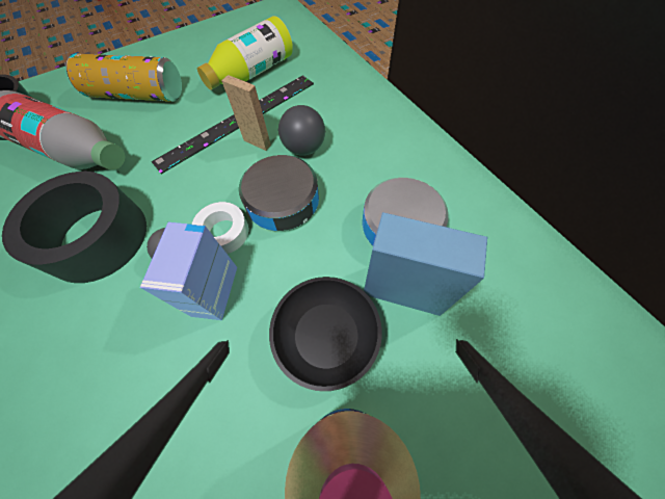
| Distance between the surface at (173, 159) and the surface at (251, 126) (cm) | 11 |
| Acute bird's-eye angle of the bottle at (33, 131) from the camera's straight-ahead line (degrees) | 62 |
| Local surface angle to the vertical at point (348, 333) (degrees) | 90 |
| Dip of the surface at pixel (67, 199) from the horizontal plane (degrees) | 90 |
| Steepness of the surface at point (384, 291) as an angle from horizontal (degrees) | 90 |
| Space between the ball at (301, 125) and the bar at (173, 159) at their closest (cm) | 6 |
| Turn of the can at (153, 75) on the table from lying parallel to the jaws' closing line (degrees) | 6 |
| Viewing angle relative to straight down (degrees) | 27 |
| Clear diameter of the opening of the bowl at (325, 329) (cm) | 9 |
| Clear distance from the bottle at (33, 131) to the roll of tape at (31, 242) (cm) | 2 |
